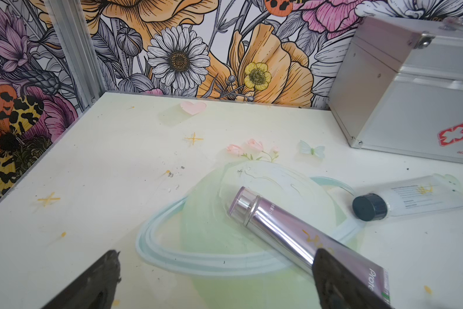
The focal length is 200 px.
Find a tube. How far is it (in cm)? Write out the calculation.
Pixel: (292, 237)
Edges: (301, 268), (322, 232)
Span in the image = √((322 - 301)² + (268 - 232)²) = 42 px
Real span ≈ 3.8 cm
Distance = focal length × real span / span in the image = 200 × 3.8 / 42 = 18.1 cm
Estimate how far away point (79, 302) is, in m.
0.07
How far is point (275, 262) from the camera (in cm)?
18.9
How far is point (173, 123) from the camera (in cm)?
34.9
